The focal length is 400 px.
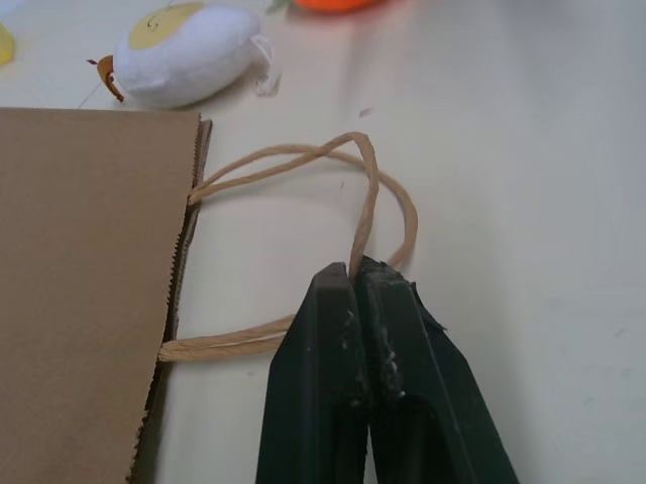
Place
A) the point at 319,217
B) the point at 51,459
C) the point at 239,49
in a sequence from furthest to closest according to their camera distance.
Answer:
1. the point at 239,49
2. the point at 319,217
3. the point at 51,459

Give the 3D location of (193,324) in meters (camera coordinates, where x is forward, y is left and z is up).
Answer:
(0.134, 0.043, -0.027)

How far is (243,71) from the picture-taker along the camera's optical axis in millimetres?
223

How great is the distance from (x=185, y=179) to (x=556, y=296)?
0.480 feet

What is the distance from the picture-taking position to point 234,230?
15.6 cm

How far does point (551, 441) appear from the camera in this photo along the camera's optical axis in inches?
3.56

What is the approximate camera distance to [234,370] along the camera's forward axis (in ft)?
0.388

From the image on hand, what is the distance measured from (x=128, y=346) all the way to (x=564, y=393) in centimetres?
12.2

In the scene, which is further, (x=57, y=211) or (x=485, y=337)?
(x=57, y=211)

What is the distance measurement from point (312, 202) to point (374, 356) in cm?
9.6

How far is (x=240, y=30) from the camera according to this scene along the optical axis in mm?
208

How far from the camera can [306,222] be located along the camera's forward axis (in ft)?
0.485

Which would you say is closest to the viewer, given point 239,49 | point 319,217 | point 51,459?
point 51,459

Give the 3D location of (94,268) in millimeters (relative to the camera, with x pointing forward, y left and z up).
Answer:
(146, 84, -9)

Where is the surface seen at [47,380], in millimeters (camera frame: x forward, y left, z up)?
(119, 82, -41)

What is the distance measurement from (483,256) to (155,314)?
106mm

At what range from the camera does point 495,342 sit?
0.107 m

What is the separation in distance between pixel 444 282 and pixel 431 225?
22 mm

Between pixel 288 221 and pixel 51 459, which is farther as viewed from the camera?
pixel 288 221

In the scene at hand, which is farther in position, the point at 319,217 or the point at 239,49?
the point at 239,49

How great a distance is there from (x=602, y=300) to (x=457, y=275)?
38mm

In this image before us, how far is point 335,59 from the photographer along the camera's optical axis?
0.219 m

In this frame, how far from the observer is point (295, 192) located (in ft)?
0.523
